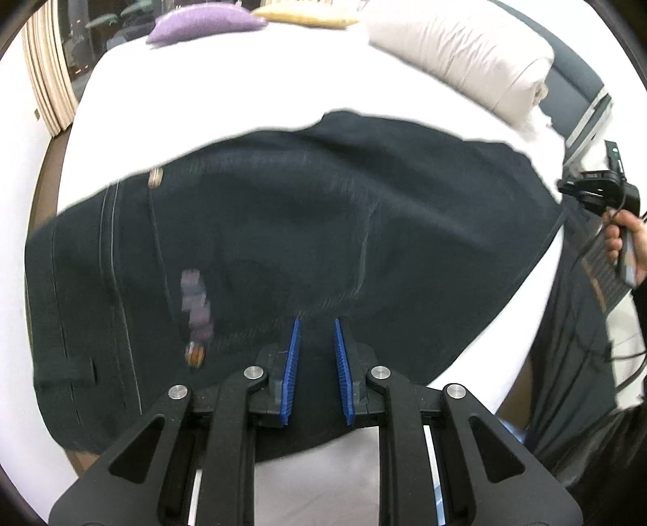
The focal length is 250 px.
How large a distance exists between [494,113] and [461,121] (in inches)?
12.97

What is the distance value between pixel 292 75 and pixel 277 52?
193 mm

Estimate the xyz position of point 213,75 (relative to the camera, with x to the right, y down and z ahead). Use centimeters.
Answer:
(-19.8, -35.8, 33.8)

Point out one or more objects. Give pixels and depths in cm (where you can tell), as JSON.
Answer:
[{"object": "beige duvet", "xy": [464, 53]}, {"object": "white bed sheet", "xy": [227, 96], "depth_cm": 29.5}, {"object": "dark pants", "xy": [282, 226]}, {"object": "yellow cushion", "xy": [307, 14]}, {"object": "purple cushion", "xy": [198, 22]}]

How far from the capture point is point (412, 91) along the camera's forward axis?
419 millimetres

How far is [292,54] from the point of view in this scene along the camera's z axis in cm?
43.9

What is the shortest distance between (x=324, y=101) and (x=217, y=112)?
6.20 inches

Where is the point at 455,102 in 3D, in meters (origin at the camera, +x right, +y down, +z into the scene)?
(0.356, -0.418, 0.467)

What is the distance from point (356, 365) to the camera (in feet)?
0.269

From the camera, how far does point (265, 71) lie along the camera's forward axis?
0.359 meters

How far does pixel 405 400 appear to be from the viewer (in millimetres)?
61

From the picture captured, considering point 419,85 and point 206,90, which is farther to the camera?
point 419,85

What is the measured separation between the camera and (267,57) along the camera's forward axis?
0.411m

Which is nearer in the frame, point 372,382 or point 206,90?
point 372,382

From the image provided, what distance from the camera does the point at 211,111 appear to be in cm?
27.1

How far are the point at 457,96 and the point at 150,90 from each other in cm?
77.2

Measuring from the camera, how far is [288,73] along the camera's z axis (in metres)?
0.362
